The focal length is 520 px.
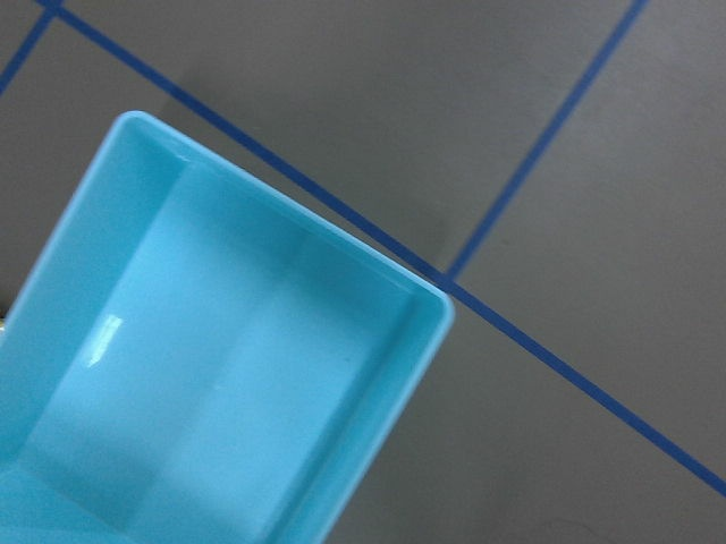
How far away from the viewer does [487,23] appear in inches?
16.96

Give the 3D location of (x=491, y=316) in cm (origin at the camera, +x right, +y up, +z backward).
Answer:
(10.2, -3.7, -41.7)

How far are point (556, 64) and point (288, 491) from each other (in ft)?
1.332

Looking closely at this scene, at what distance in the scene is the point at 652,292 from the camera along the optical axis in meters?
0.420

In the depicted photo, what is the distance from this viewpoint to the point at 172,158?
0.395m

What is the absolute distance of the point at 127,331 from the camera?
41.4 cm

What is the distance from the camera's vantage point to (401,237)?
423mm

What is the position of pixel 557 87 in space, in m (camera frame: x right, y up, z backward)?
(0.159, 0.150, -0.429)

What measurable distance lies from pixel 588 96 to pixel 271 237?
282 millimetres

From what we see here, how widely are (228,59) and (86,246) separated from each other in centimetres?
19.3

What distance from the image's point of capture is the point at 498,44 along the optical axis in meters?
0.430

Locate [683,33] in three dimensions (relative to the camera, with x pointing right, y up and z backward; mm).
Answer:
(264, 195, -429)

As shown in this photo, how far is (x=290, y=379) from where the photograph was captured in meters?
0.413

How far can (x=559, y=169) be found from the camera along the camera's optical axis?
1.394 feet

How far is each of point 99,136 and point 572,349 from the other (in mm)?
422

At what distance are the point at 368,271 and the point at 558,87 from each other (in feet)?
0.713

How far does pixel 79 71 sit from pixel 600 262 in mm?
455

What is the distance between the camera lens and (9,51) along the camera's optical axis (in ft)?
1.425
